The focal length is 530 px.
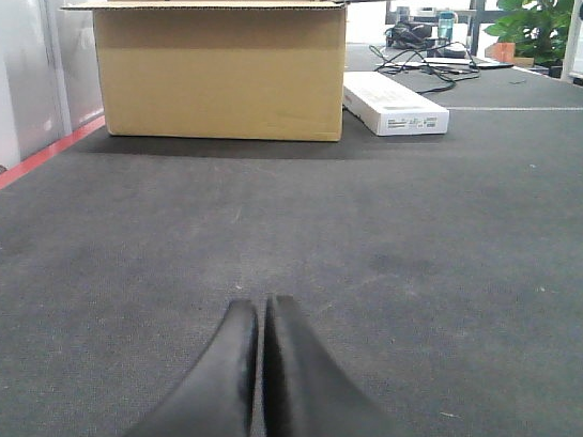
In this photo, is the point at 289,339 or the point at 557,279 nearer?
the point at 289,339

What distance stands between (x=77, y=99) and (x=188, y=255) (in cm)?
76.6

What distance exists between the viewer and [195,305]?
18.45 inches

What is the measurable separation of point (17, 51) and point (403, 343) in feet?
2.780

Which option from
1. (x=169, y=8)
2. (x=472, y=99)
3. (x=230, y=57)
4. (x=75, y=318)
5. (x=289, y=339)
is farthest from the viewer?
(x=472, y=99)

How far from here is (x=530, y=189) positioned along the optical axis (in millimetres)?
763

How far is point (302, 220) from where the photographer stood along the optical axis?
65.3cm

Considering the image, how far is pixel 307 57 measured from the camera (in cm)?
94.0

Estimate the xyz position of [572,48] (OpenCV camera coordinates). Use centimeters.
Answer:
(89.4, -54.4, 173.2)

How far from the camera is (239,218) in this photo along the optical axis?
654 mm

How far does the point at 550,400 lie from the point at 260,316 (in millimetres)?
334

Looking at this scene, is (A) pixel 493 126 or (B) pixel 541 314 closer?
(B) pixel 541 314

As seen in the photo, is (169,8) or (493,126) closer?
(169,8)

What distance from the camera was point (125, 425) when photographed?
33.7 cm

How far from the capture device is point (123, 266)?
1.752 ft

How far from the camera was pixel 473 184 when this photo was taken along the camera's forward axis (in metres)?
0.781

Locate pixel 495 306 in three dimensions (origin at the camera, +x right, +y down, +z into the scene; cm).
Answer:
(17.7, 7.6, 47.7)

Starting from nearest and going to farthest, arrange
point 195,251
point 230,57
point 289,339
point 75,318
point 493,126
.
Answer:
point 289,339, point 75,318, point 195,251, point 230,57, point 493,126

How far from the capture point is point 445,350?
41.7cm

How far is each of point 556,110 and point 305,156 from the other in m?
0.718

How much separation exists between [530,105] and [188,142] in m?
0.878

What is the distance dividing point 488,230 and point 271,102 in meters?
0.496

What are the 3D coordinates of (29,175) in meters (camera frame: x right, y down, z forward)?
(-0.403, -0.066, 0.800)
